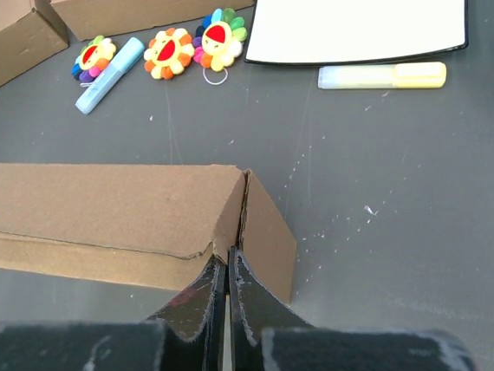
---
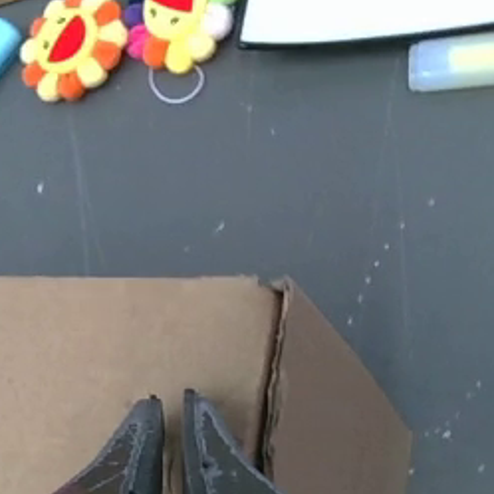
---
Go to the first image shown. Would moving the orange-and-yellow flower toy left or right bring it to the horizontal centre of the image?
right
